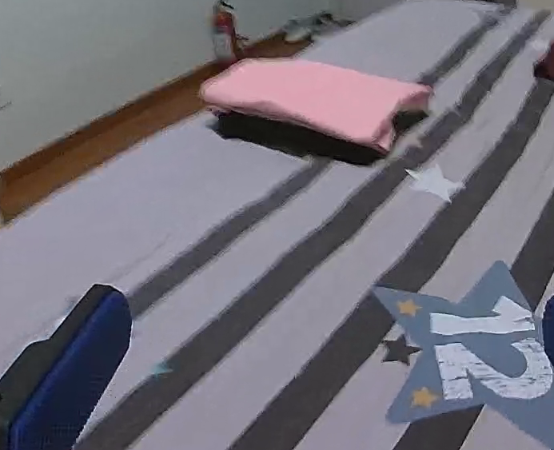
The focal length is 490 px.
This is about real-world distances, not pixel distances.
Tell me the distance between pixel <406, 423> and pixel <173, 326>. Use a full sentence. -> The segment joining pixel <406, 423> and pixel <173, 326> has a length of 222mm.
Find the real distance, not the image one, between pixel <35, 35> and pixel <133, 113>. Use a full sentence. -> As the crow flies, pixel <35, 35> to pixel <133, 113> is 571mm.
Which is the far one, pixel <35, 35> or pixel <133, 113>? Use a full sentence. -> Of pixel <35, 35> and pixel <133, 113>, the one farther from the camera is pixel <133, 113>.
Report the depth value at pixel <406, 423>. Use a full sentence. -> In this image, the depth of pixel <406, 423> is roughly 325mm.
Give me the direct distance from pixel <192, 153> to pixel <420, 176>. Use a full sentence. -> Going straight from pixel <192, 153> to pixel <420, 176> covers 328mm.
Which is at a greater distance from the camera, pixel <61, 416> or pixel <420, 176>? Use a full sentence. -> Of pixel <61, 416> and pixel <420, 176>, the camera is farther from pixel <420, 176>.
Need the farther of pixel <192, 153> and pixel <173, 326> from the camera. Use a full sentence. -> Comparing pixel <192, 153> with pixel <173, 326>, the object at greater depth is pixel <192, 153>.
